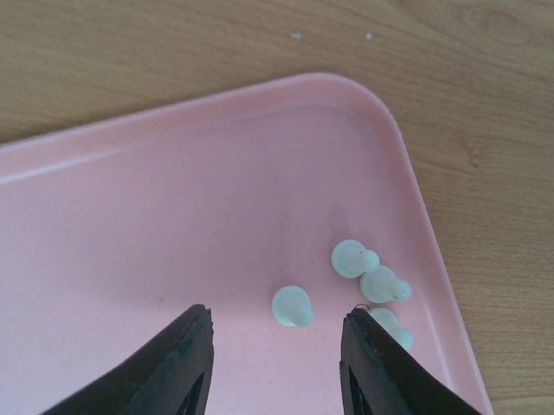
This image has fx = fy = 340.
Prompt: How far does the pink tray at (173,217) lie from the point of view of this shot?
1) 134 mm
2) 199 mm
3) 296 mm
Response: 1) 134 mm

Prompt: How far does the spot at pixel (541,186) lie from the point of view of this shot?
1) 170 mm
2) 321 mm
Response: 1) 170 mm

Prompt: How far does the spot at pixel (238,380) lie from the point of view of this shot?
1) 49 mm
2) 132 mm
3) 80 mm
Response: 2) 132 mm

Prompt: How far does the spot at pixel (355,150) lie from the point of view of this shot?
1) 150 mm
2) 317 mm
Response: 1) 150 mm

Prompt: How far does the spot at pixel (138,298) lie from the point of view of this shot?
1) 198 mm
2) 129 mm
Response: 2) 129 mm

